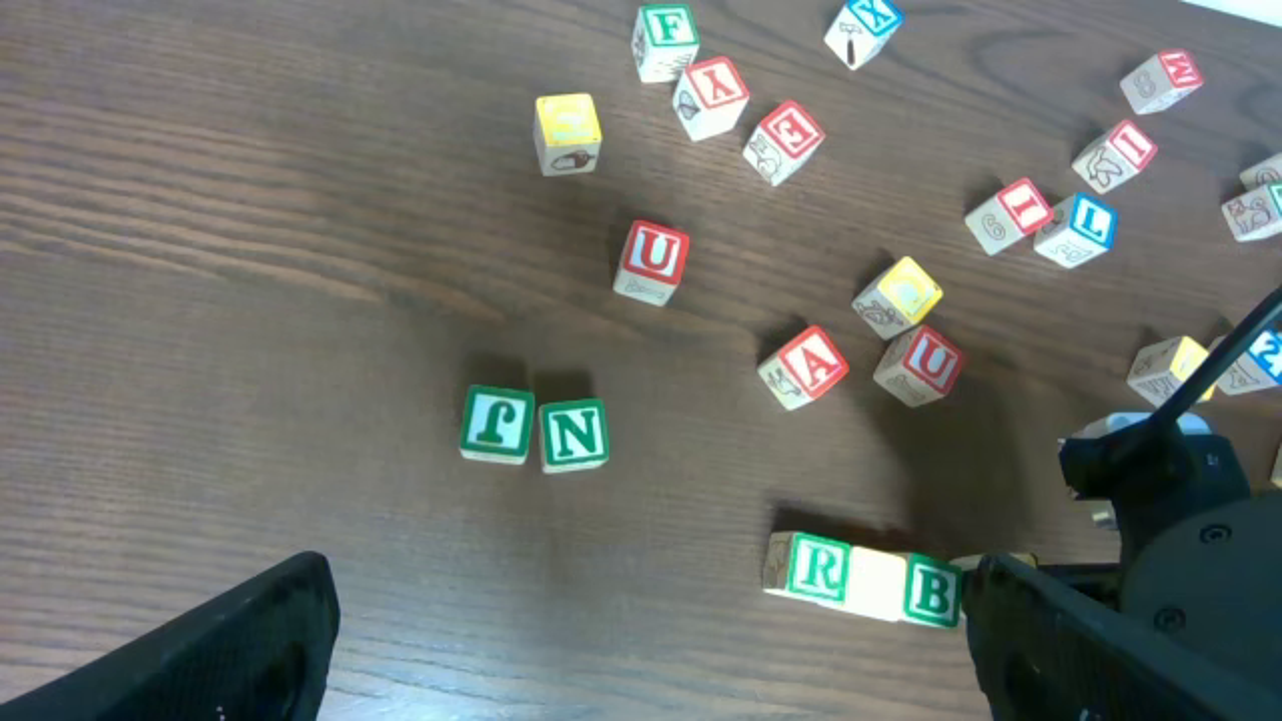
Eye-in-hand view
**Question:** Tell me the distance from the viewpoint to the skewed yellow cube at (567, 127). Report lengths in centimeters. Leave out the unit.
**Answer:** 34.1

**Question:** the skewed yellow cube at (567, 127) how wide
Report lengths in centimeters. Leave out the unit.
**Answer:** 3.4

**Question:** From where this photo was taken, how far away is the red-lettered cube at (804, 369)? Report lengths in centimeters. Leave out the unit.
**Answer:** 33.1

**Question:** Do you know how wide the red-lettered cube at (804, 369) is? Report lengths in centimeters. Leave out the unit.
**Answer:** 3.8

